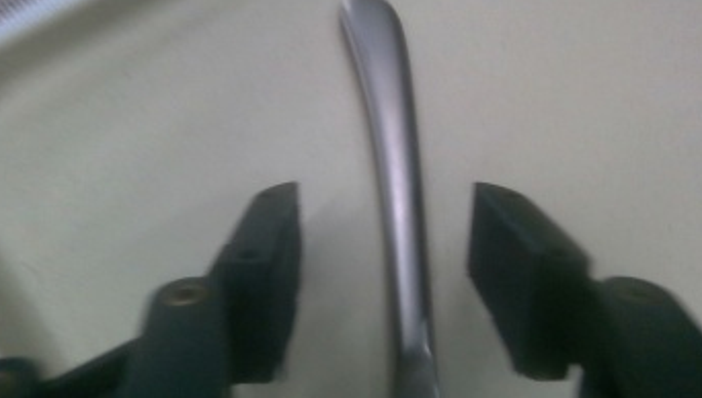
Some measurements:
Input: How far does the point at <655, 247> lie from the point of view of this shot?
Output: 137mm
Input: Depth reading at the point at <35, 44>?
Output: 124mm
Input: Say the depth of the point at <105, 335>.
Output: 112mm
Input: From the camera's point of view, is the point at <620, 310> or the point at <362, 261> farther away?
Output: the point at <362, 261>
Input: How far from the camera would you say the point at <243, 87> is?
Output: 136mm
